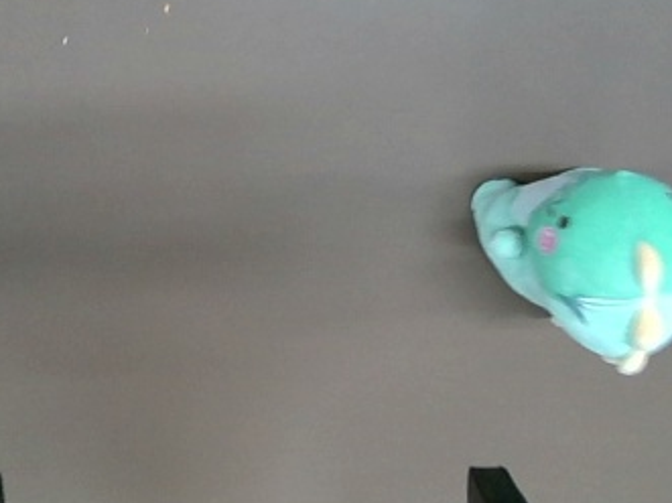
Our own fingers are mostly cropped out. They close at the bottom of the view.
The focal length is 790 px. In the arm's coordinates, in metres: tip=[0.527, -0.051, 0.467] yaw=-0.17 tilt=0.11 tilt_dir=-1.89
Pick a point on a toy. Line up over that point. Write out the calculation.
Toy: pixel (597, 246)
Spot straight below the gripper: (279, 142)
Gap right in the picture ≈ 0.190 m
Gap up in the picture ≈ -0.036 m
Picture right, in the arm's axes = (cos(yaw), sin(yaw)) = (cos(-0.17), sin(-0.17)) = (0.986, -0.169)
Picture up, in the arm's axes = (-sin(yaw), cos(yaw)) = (0.169, 0.986)
Move = gap right × picture right + gap up × picture up = 0.190 × (0.986, -0.169) + (-0.036) × (0.169, 0.986) = (0.181, -0.068) m
New position = tip + move = (0.527, -0.051) + (0.181, -0.068) = (0.708, -0.119) m
Distance to move = √(0.181² + (-0.068)²) = 0.193 m
Lined up before the move (within 0.02 m)? 0.193 ≥ 0.02, so no
